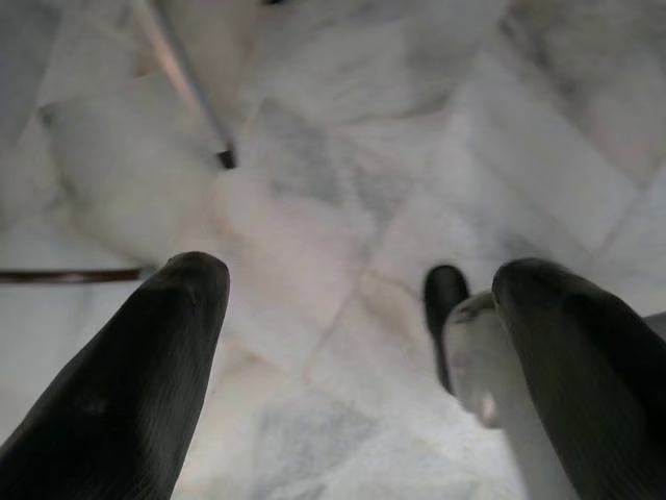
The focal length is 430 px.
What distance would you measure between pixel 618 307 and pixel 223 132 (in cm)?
62.5

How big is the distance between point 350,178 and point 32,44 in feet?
2.373

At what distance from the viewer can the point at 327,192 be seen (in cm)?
64.0

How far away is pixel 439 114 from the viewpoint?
626 millimetres

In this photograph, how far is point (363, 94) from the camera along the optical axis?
0.634 meters

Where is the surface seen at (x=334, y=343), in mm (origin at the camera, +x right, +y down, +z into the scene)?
(-1, 145, 642)

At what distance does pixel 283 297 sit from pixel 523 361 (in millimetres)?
571

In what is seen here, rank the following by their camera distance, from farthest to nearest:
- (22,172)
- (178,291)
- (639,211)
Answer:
(22,172) → (639,211) → (178,291)

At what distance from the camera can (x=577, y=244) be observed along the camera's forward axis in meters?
0.616

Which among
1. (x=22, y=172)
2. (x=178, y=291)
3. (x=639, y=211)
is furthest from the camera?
(x=22, y=172)

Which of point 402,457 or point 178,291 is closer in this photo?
point 178,291

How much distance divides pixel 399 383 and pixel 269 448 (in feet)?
0.742

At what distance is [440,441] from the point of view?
62.9 centimetres

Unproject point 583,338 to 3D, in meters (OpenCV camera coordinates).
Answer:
(0.041, 0.015, 0.069)

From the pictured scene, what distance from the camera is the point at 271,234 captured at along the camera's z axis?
648mm

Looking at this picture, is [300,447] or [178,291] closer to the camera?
[178,291]

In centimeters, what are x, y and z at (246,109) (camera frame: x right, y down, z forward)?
(-13.8, -21.4, 65.1)

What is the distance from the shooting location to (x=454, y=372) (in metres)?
0.303

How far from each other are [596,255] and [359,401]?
41.3cm

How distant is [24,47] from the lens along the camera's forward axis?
84.1 centimetres

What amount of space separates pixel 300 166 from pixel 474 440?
487 mm

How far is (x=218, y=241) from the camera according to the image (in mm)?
657
